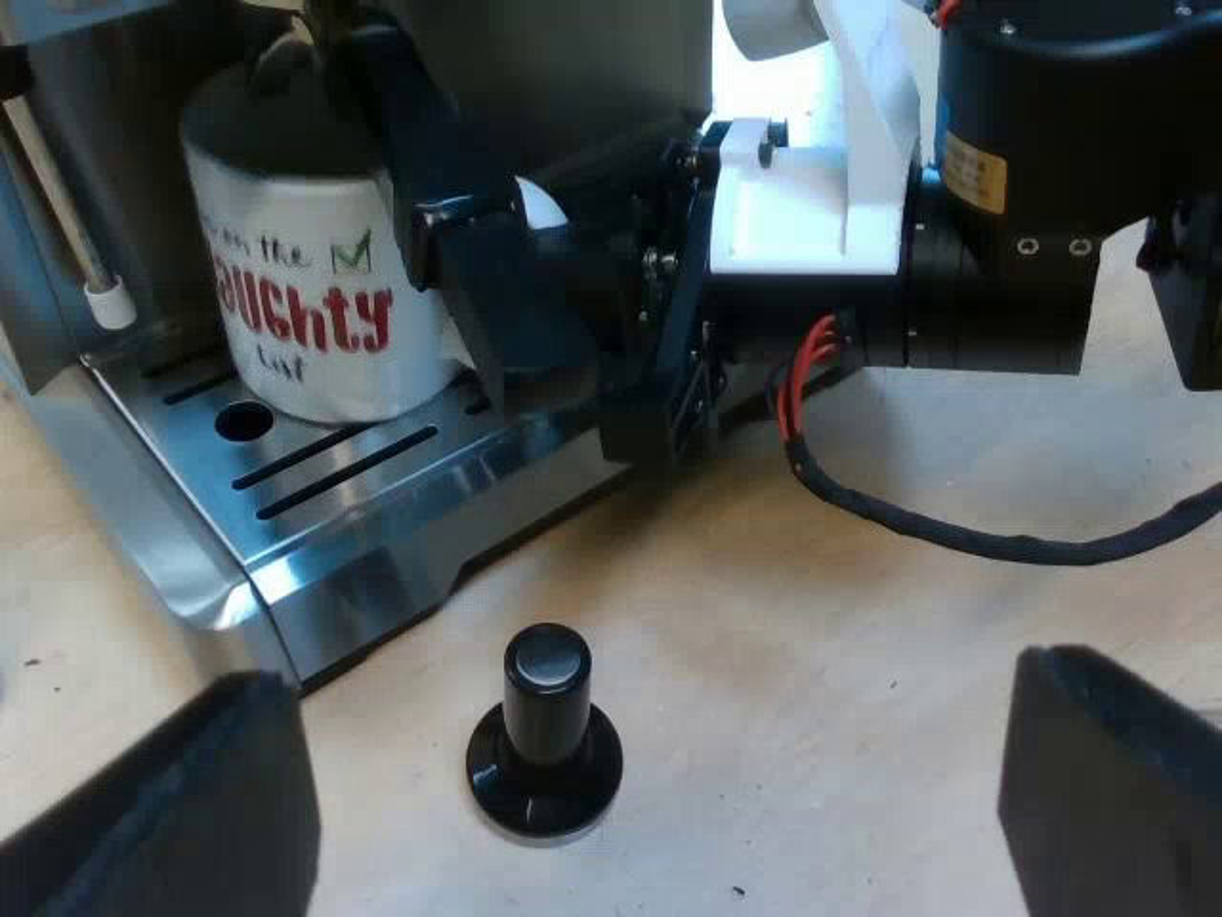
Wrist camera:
If a printer prints this photo starting from its top edge, which of the white mug or the black-knob tamper gets printed first?
A. the white mug
B. the black-knob tamper
-> A. the white mug
Suppose an object were set at the exact midpoint of the black-knob tamper and the white mug. Would it show up right of the black-knob tamper in the image?
A. no
B. yes
-> A. no
In a horizontally flipped copy of this photo, which side of the black-knob tamper would the white mug be on: left or right?
A. right
B. left
-> A. right
